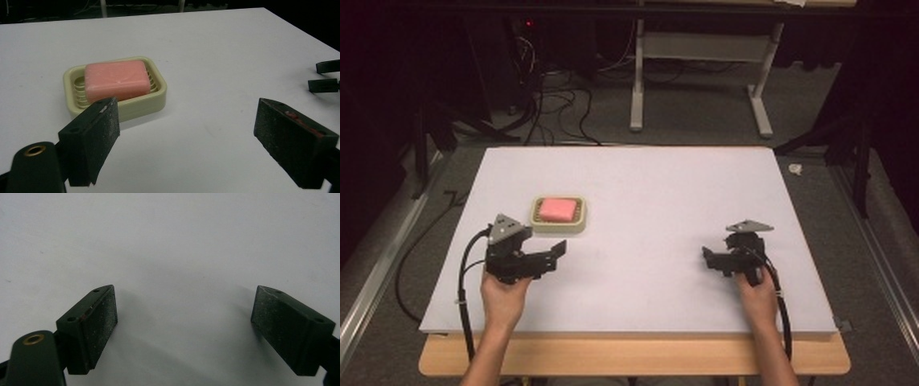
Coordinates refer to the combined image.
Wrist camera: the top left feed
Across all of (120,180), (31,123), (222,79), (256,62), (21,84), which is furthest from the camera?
(256,62)

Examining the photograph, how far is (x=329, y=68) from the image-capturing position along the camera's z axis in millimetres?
351

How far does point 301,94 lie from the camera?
0.318 m

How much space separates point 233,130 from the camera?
242 millimetres

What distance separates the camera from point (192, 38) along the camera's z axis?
394 mm

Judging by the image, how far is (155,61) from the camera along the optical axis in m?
0.316

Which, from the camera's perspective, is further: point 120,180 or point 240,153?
point 240,153

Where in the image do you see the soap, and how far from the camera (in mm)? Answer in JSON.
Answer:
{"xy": [116, 79], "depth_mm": 208}

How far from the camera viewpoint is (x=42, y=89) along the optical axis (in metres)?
0.238

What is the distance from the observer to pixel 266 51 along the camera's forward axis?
40.6 centimetres

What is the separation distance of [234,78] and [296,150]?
0.868 ft

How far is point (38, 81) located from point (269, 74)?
1.314 ft

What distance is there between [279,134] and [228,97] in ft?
0.688

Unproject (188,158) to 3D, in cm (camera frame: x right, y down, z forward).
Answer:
(2.3, 7.3, 20.4)

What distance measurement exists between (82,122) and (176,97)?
201 millimetres

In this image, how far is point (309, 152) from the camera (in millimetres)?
64

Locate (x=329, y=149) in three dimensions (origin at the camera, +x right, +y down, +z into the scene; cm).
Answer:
(5.7, 1.9, 6.2)

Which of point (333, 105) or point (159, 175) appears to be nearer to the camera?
point (159, 175)
